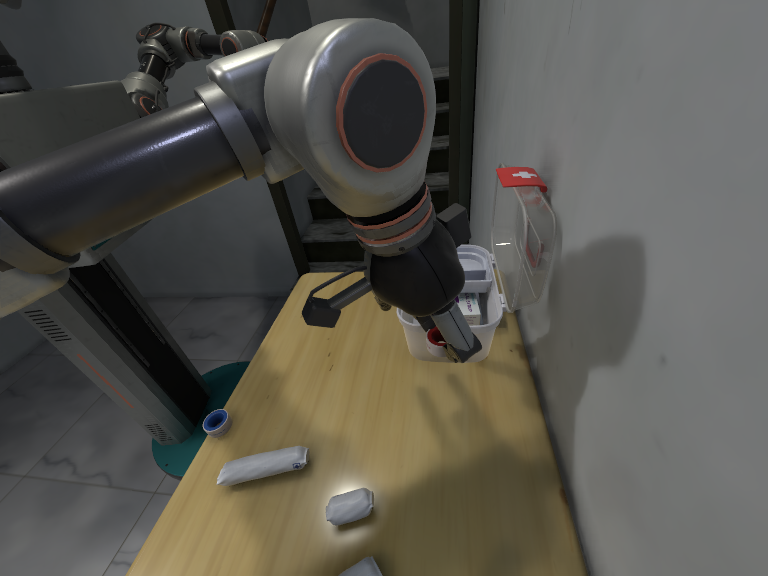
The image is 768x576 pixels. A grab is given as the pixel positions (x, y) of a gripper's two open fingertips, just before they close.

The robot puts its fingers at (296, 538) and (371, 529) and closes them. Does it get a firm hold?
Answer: No

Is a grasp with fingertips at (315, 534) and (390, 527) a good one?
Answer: No

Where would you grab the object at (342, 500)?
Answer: [[349, 487], [355, 536]]

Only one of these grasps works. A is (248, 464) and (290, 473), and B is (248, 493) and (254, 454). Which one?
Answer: B

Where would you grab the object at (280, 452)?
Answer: [[261, 442], [272, 500]]

